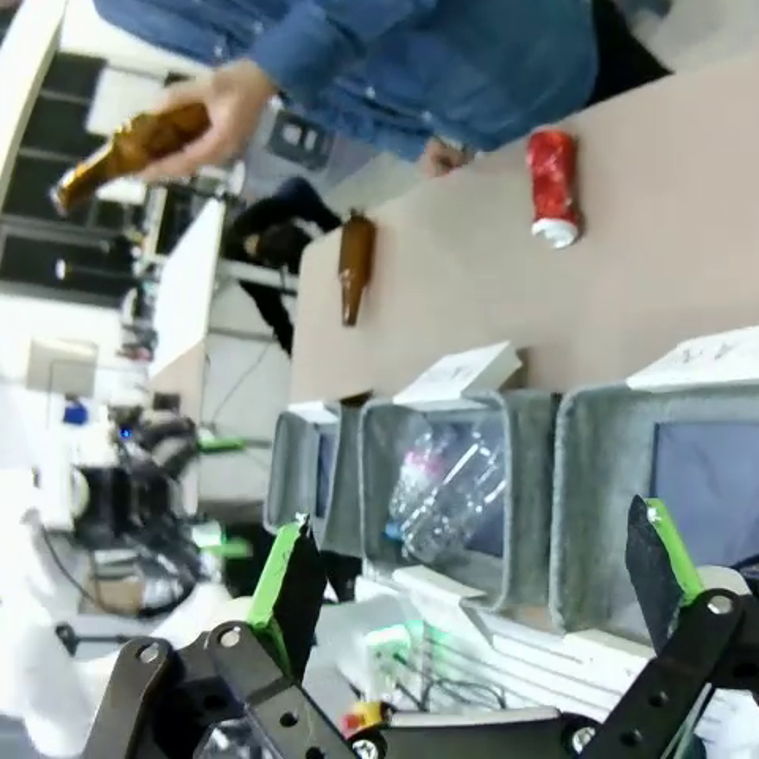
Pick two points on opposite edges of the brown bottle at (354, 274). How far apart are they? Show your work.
Actual size ≈ 19.3 cm
Endpoints: (350, 324), (360, 212)
Size in the image = √((360 − 350)² + (324 − 212)²) = 112 px
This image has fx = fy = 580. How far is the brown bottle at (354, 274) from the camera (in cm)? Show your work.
Distance = focal length × actual size ÷ size in the image = 580 × 19.3 ÷ 112 = 99.9 cm
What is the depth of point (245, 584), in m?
2.007
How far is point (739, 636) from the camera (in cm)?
9.0
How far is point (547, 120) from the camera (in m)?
0.752
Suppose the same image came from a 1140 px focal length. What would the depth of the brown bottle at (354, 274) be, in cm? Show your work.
Distance = focal length × actual size ÷ size in the image = 1140 × 19.3 ÷ 112 = 196.4 cm
